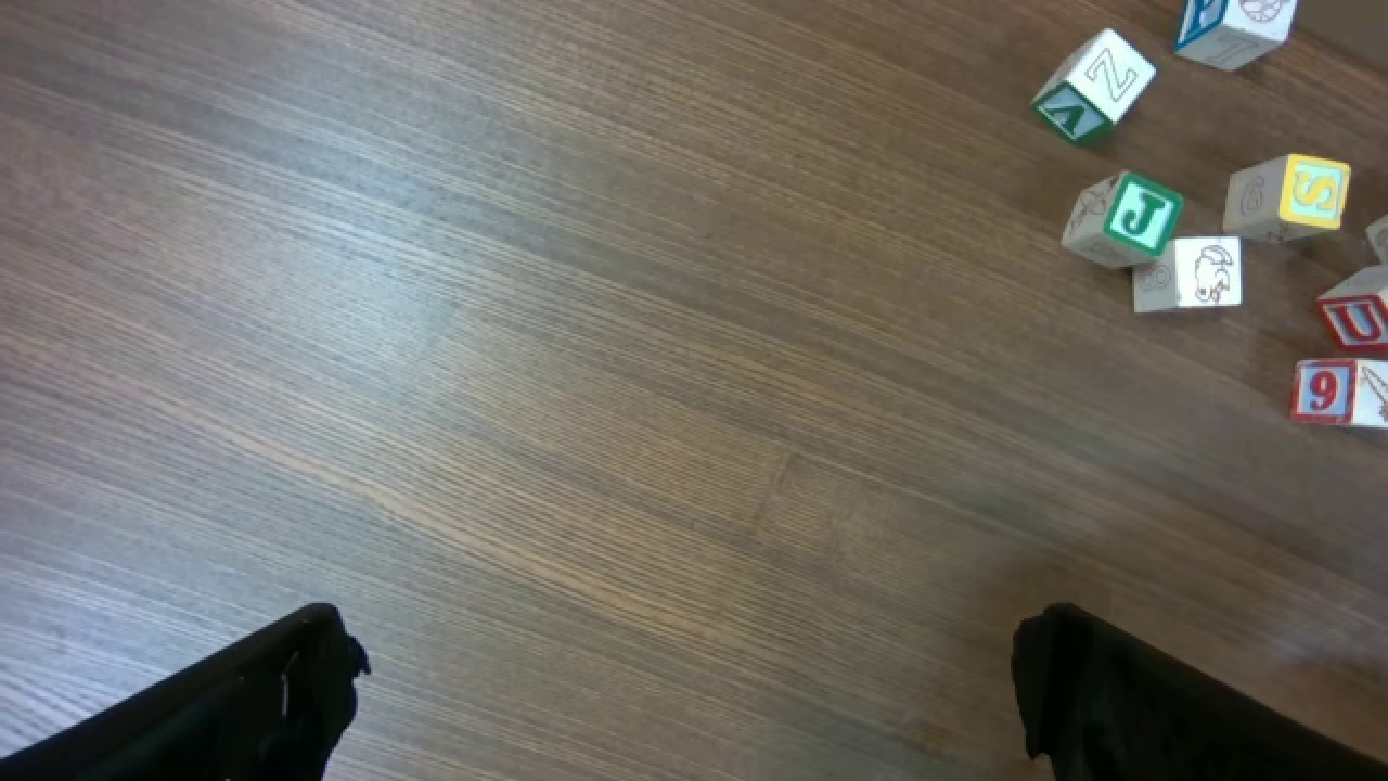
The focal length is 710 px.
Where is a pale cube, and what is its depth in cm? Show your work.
Position in the image: (1107, 74)
Edges: (1065, 62), (1123, 114)
Apparent span = √((1123 - 1065)² + (114 - 62)²) = 78 px
Real span ≈ 3.4 cm
Distance = focal length × real span / apparent span = 710 × 3.4 / 78 = 30.9 cm
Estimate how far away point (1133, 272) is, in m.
0.336
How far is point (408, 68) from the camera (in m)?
0.311
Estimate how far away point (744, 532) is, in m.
0.324
